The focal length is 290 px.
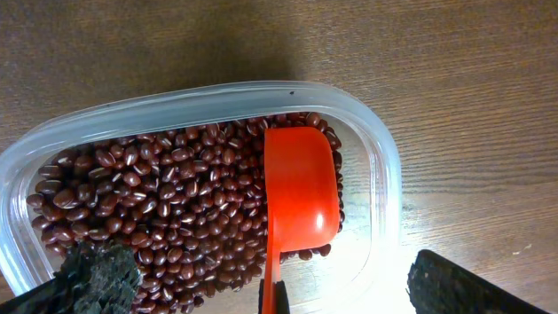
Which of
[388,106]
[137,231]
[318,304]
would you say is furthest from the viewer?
[318,304]

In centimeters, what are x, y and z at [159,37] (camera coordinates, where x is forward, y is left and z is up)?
(15.8, 6.6, 6.6)

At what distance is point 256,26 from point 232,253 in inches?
4.94

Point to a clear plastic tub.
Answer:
(376, 166)

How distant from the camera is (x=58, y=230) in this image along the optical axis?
114 mm

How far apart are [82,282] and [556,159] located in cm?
30.0

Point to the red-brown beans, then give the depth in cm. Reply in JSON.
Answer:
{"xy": [174, 211], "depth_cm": 13.3}

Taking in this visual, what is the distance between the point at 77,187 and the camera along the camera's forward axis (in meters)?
0.114

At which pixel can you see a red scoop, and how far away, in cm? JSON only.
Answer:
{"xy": [302, 192], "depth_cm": 12.0}

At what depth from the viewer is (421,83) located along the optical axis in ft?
0.610

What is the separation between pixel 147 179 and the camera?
0.408 feet

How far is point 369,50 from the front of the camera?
17.5cm

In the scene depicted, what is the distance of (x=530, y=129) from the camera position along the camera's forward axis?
20.7cm

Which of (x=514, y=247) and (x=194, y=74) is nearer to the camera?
(x=194, y=74)

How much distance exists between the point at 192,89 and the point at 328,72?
83 mm

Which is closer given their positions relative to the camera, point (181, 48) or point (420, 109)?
point (181, 48)

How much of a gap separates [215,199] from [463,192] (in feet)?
0.618

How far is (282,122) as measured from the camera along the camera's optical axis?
13.9cm

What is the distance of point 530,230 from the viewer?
239 millimetres

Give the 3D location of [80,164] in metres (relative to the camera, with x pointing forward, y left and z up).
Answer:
(0.112, 0.078, -0.003)
